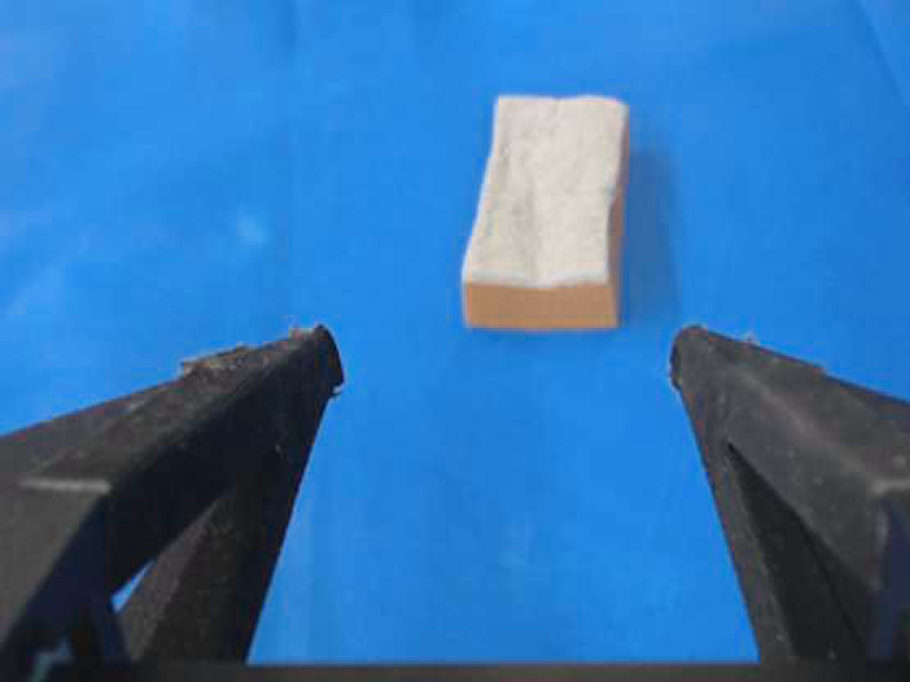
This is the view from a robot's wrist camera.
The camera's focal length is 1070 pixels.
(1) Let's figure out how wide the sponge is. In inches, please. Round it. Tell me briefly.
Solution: Close to 2 inches.
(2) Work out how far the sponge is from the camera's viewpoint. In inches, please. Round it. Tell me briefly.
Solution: About 16 inches from the camera.
